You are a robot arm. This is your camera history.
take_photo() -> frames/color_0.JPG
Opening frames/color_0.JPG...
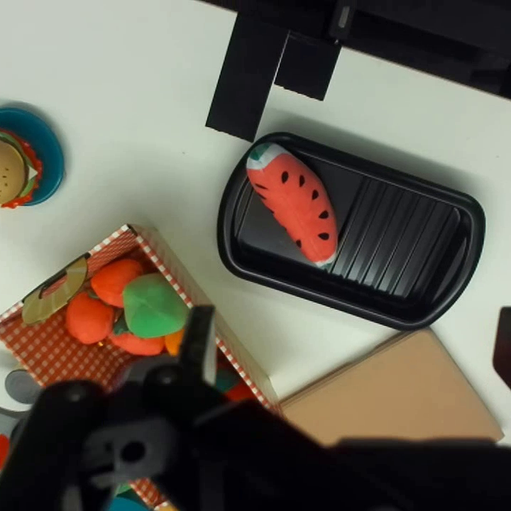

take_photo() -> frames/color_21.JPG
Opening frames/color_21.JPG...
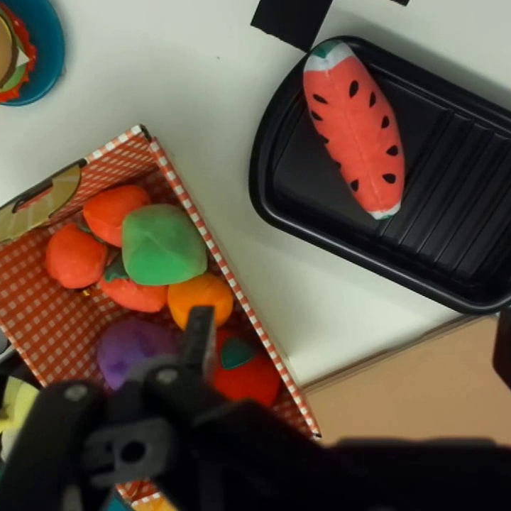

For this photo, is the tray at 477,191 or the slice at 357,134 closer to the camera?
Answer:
the slice
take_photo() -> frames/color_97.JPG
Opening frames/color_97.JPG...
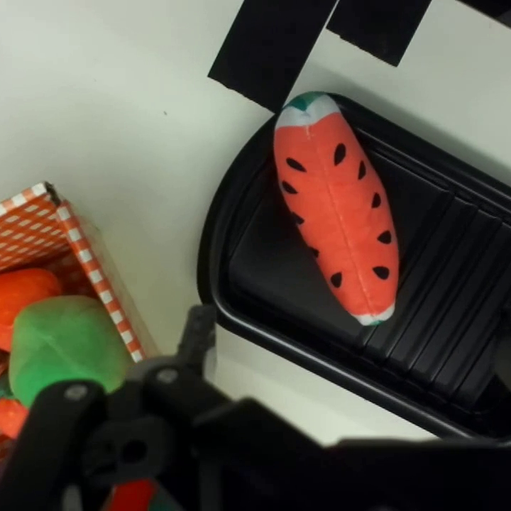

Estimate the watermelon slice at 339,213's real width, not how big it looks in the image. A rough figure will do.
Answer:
53 millimetres
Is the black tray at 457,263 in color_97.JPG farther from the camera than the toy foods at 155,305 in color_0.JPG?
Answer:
nope
